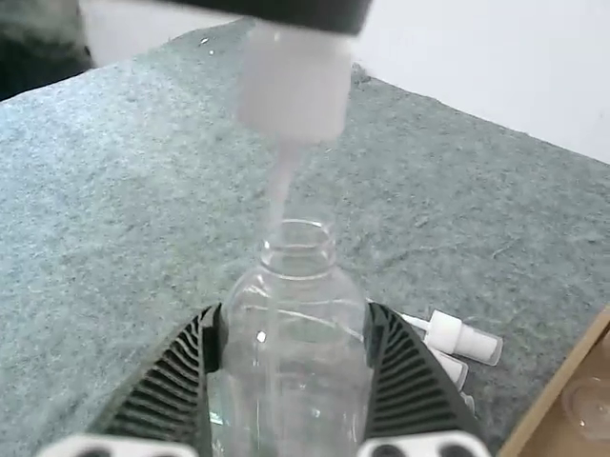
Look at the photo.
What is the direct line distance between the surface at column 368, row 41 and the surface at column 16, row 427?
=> Approximately 461mm
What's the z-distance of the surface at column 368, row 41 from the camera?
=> Approximately 482mm
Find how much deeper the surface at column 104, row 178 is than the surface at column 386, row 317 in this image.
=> Approximately 240mm
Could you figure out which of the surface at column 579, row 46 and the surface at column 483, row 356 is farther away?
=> The surface at column 579, row 46
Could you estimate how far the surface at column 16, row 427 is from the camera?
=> Approximately 230mm
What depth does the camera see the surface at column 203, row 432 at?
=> Approximately 82mm
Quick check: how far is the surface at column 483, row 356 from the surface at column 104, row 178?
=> Approximately 317mm
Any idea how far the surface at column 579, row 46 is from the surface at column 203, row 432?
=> Approximately 401mm
